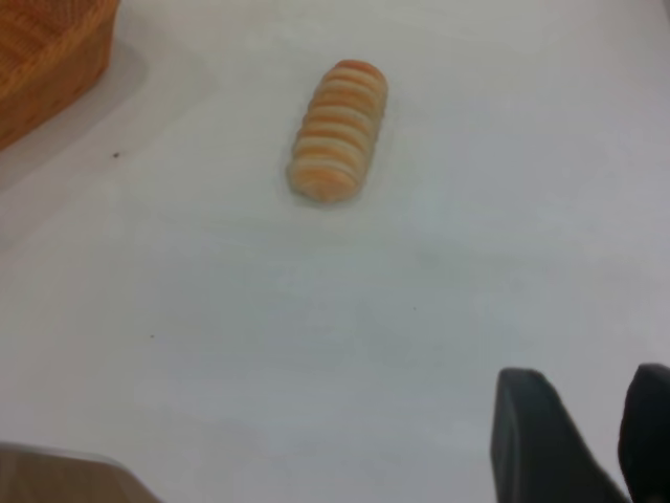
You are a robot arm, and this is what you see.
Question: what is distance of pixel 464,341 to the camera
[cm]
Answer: Depth: 46.2cm.

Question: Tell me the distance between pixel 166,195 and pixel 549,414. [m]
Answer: 0.441m

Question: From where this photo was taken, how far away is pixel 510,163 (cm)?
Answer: Around 54.8cm.

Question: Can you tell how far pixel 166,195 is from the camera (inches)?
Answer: 20.0in.

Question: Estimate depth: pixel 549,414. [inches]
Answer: Depth: 4.1in.

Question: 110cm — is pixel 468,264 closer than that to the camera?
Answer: Yes.

